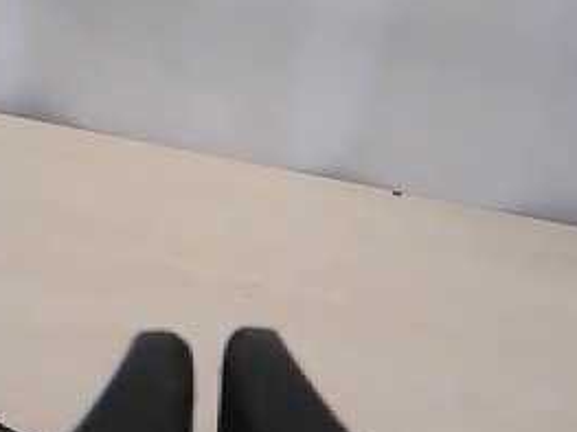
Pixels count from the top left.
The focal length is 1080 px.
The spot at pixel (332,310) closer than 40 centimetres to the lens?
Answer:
no
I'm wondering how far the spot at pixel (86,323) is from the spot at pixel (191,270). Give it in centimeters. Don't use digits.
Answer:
nine centimetres
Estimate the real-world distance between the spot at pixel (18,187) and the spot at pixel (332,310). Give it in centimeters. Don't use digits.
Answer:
twenty centimetres
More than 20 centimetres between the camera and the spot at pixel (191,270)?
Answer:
yes
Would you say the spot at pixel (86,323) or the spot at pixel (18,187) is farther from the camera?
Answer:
the spot at pixel (18,187)
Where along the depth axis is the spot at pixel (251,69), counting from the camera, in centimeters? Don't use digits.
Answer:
seventy centimetres
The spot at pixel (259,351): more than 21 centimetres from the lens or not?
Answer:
no
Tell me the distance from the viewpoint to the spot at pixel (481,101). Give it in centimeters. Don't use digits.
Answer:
seventy-one centimetres
